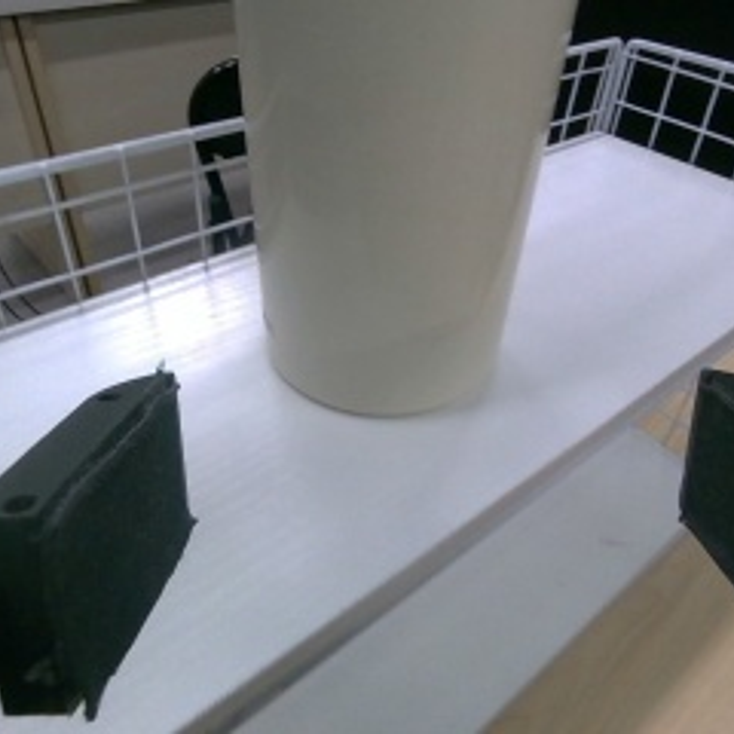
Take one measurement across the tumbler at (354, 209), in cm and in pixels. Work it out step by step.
Actual span ≈ 7.3 cm
Edges: (255, 209), (530, 209)
Span in the image = 530 − 255 = 275 px
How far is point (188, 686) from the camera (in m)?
0.14
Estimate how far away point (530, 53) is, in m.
0.15
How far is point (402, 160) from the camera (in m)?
0.15
